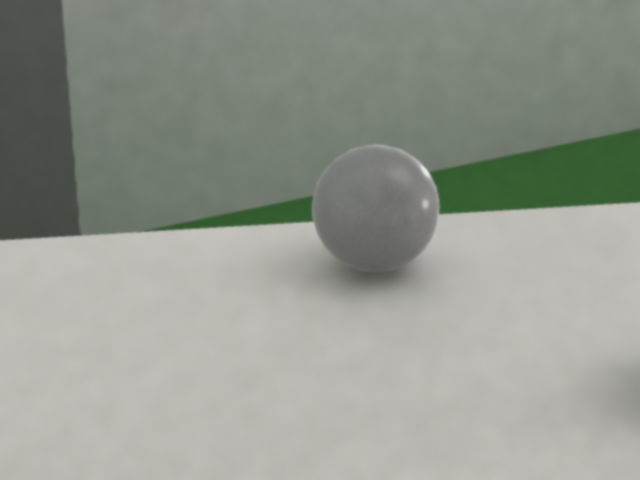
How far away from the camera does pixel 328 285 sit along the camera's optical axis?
0.412m

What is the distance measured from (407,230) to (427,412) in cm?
7.9

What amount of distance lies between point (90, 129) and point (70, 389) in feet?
12.045

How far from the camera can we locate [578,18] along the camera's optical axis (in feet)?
15.758

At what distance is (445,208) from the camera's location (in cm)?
435.8

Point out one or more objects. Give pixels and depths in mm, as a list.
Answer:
- ball (375, 208): 396 mm

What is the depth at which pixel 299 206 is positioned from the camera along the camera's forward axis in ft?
14.338

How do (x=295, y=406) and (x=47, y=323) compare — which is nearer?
(x=295, y=406)

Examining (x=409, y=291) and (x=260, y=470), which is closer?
(x=260, y=470)

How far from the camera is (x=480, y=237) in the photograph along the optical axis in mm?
449

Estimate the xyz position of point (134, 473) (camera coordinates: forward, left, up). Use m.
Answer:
(0.312, 0.047, -0.059)

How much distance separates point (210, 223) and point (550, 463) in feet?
12.907

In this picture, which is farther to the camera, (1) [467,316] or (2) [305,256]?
(2) [305,256]

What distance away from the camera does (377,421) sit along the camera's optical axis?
0.334 m

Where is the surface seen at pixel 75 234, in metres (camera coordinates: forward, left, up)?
(3.361, 0.663, 0.015)

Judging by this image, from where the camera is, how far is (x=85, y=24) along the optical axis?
3.809 metres

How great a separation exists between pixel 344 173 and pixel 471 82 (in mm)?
4320

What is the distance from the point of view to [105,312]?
39.3 cm
